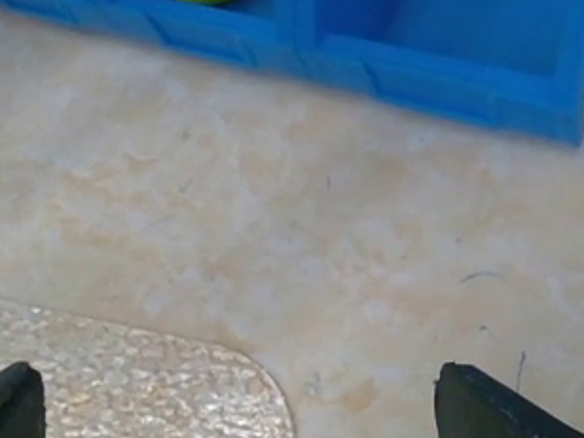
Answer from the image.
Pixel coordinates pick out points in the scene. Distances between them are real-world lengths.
Please determine how far apart the spot at pixel <338, 146> and the spot at pixel <427, 380> are.
Answer:
5.9 inches.
Estimate the camera's range to the spot at pixel <90, 93>.
Answer:
22.3 inches.
Where along the depth axis is the spot at pixel <65, 220>, counting from the camera?
Answer:
20.5 inches.
Find the depth of the spot at pixel <465, 353>.
Answer:
15.6 inches.
